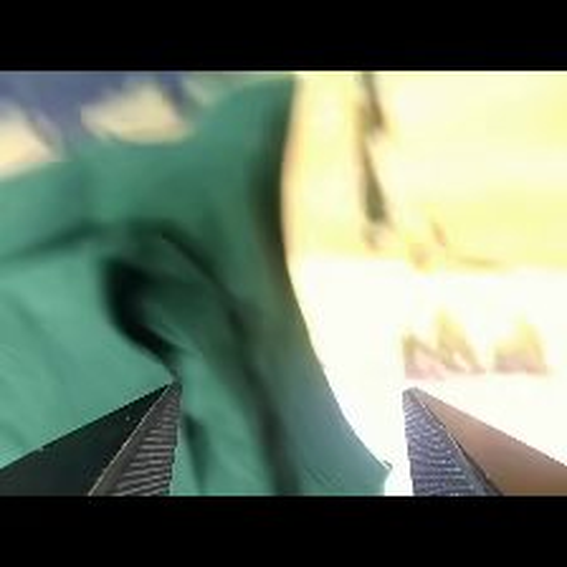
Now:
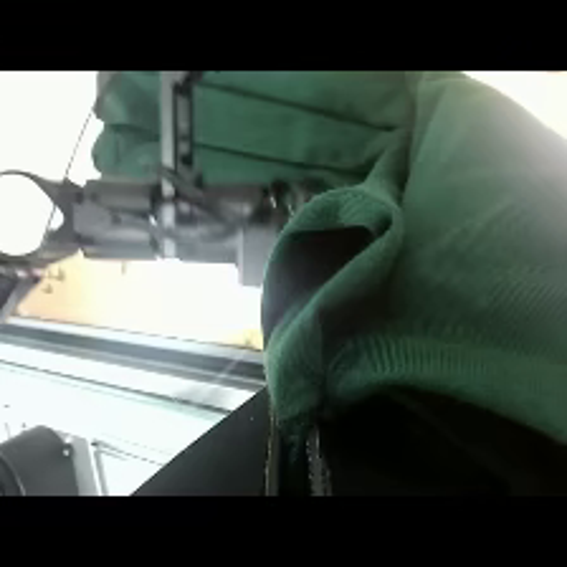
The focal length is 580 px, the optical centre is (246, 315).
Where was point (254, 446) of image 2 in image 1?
on the gripper
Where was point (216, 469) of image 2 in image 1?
on the gripper
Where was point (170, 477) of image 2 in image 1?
on the gripper
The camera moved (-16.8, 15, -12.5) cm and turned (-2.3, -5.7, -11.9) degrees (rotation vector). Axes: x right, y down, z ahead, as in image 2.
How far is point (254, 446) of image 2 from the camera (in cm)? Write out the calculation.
Same point in image 1: it moves with the camera, so can't triangulate
Depth ≈ 11.6 cm
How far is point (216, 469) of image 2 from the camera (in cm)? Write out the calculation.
Same point in image 1: it moves with the camera, so can't triangulate
Depth ≈ 10.7 cm
